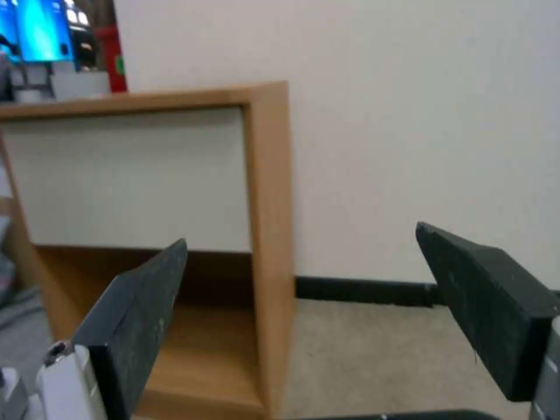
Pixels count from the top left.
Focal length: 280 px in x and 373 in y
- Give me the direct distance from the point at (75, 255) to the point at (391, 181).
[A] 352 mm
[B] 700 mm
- B
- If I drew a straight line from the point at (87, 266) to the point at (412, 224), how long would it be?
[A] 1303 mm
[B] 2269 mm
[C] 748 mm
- C
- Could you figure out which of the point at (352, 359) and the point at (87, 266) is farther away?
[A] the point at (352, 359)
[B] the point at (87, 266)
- A
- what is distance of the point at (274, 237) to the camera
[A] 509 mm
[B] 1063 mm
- A
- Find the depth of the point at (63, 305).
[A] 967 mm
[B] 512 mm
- B
